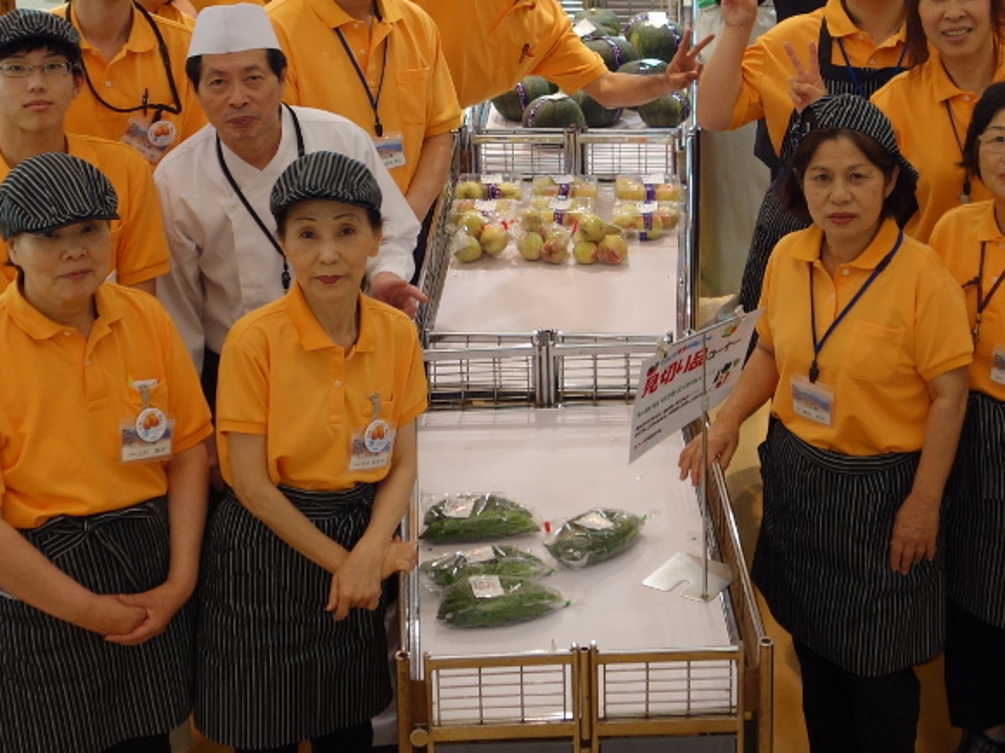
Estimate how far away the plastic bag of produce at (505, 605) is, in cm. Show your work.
Opposite edges: (440, 602), (570, 602)
Real span ≈ 23.0 cm
Apparent span = 570 - 440 = 130 px
Focal length ≈ 2220 px
Distance from the camera = focal length · real span / apparent span = 2220 · 23.0 / 130 = 392.8 cm
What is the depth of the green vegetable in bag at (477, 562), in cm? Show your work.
Opposite edges: (420, 566), (552, 566)
Real span ≈ 24.2 cm
Apparent span = 552 - 420 = 132 px
Distance from the camera = focal length · real span / apparent span = 2220 · 24.2 / 132 = 407.0 cm
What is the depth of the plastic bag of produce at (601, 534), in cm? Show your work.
Opposite edges: (550, 554), (647, 515)
Real span ≈ 19.4 cm
Apparent span = √((647 - 550)² + (554 - 515)²) = 105 px
Distance from the camera = focal length · real span / apparent span = 2220 · 19.4 / 105 = 410.2 cm
